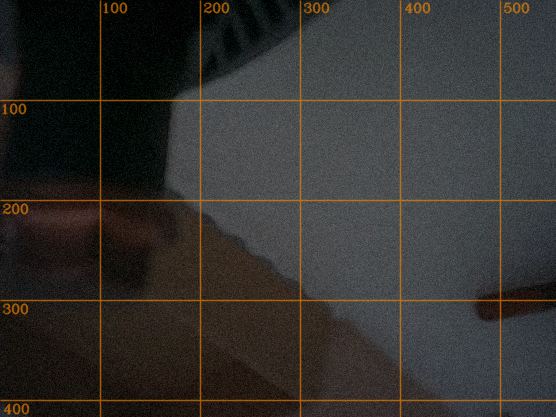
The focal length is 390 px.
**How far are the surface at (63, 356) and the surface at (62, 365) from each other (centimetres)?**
Roughly 0.6 cm.

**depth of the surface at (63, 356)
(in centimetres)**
Roughly 24.7 cm.

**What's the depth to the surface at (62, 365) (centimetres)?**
Roughly 24.3 cm.

